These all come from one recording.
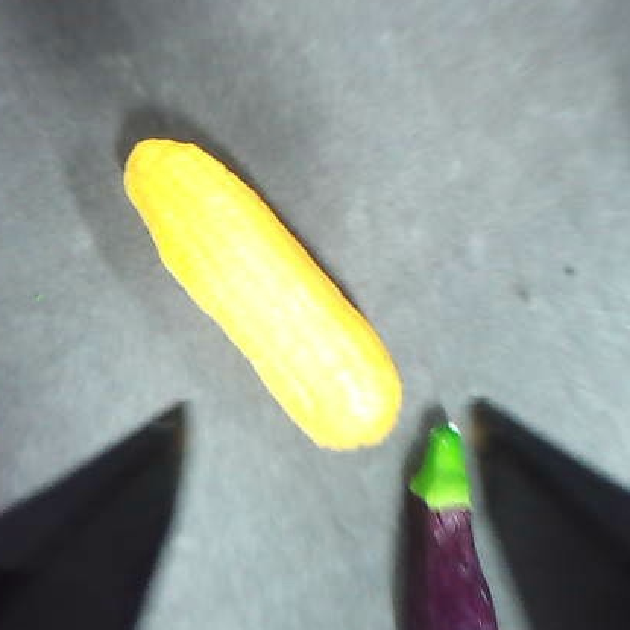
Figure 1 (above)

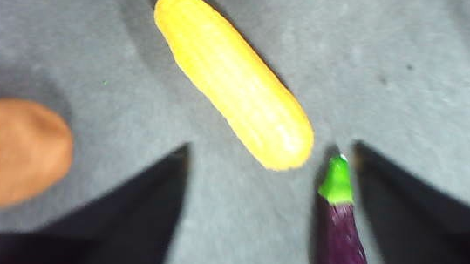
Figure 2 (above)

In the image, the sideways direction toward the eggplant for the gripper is right.
